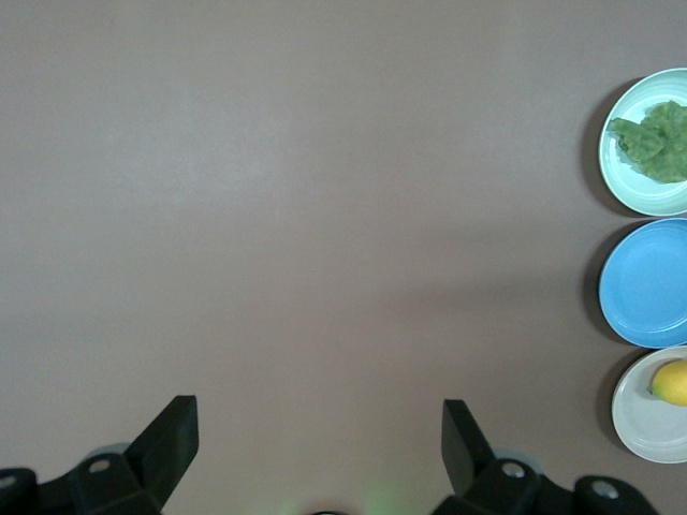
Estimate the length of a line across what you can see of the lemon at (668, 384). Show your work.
Real size ≈ 5.7 cm
Edge pixels: (668, 363), (668, 401)
Size in pixels = 401 - 363 = 38 px
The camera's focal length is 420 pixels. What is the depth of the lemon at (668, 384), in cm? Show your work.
Depth = focal length · real size / size in pixels = 420 · 5.7 / 38 = 63.0 cm
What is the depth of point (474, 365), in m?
0.654
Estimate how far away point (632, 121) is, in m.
0.578
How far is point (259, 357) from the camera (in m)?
0.651
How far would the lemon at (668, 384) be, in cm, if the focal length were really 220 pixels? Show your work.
Depth = focal length · real size / size in pixels = 220 · 5.7 / 38 = 33.0 cm
